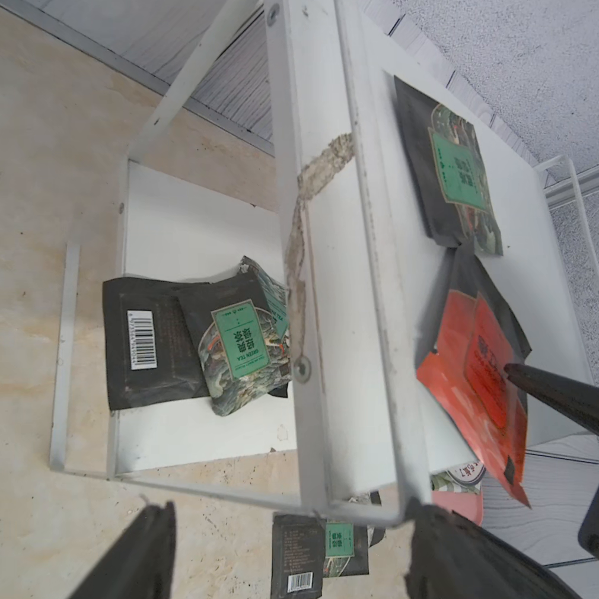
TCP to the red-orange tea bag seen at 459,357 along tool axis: 2.6 inches
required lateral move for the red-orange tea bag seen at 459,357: Right
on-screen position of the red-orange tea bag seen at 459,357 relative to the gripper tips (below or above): Above
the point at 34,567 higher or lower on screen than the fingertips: Lower
